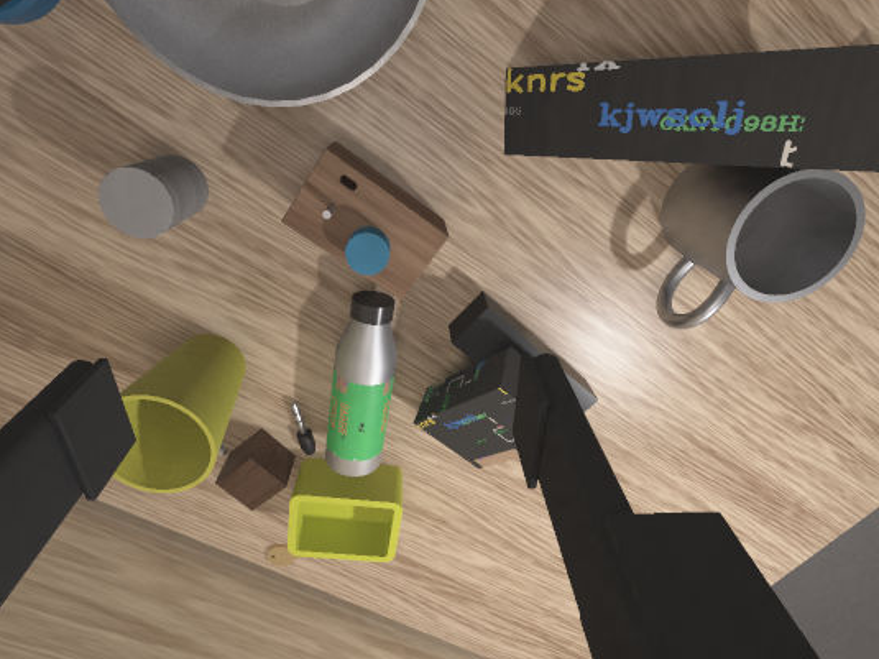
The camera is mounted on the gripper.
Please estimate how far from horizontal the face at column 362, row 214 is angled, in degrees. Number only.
0
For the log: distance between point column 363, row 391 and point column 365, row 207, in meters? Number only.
0.13
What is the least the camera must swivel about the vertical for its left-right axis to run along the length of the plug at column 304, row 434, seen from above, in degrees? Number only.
80
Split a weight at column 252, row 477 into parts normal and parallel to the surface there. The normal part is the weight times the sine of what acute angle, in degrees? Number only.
90
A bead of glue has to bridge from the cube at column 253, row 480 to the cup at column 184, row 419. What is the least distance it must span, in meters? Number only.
0.04
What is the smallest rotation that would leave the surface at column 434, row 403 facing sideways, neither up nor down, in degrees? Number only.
0
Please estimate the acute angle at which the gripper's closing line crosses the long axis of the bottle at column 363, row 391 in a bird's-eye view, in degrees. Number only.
81
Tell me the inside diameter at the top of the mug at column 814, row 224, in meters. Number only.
0.07
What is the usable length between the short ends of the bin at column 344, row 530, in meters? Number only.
0.08
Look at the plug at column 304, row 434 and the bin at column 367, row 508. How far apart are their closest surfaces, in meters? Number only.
0.01
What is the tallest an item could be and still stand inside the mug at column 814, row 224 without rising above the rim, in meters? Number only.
0.08
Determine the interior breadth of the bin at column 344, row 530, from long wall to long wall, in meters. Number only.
0.05
